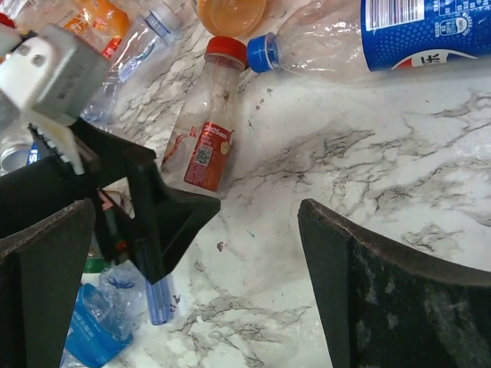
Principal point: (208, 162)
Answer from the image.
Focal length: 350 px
How far is the crushed blue-label bottle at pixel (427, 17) from the closed-fingertip point along each camera axis (x forward, y left, z up)? Report x, y, z in cm, measured from the fingertips.
Answer:
(5.9, -13.7, 10.7)
